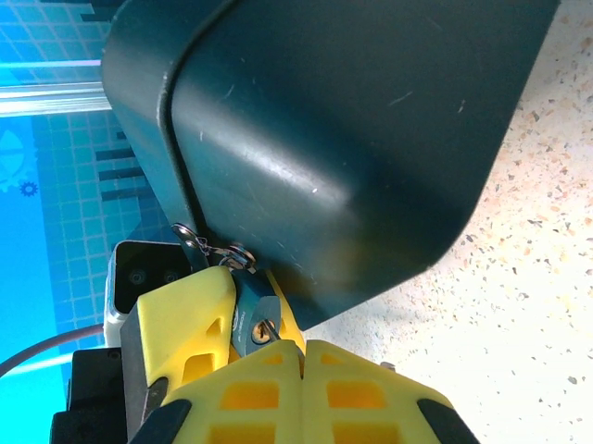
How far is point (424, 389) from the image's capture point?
0.218 ft

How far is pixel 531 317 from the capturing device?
16.1 centimetres

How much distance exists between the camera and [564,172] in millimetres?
136

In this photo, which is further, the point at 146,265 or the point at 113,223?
the point at 113,223

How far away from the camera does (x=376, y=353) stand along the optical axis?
0.323 meters

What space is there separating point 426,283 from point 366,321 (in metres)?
0.114

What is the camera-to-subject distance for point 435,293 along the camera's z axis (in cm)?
22.6

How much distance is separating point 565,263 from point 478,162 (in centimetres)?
11.3

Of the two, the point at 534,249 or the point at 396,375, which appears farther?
the point at 534,249

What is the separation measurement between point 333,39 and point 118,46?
0.041 m

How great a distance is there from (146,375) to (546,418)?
17.2 centimetres

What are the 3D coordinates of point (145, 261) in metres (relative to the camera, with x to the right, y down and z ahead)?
(-0.083, 0.019, 0.197)

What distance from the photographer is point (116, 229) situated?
0.711 metres

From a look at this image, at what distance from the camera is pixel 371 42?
6.6 centimetres

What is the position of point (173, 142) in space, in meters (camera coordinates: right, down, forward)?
(-0.027, -0.018, 0.078)

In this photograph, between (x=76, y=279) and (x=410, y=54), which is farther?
(x=76, y=279)

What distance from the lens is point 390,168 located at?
6.0cm
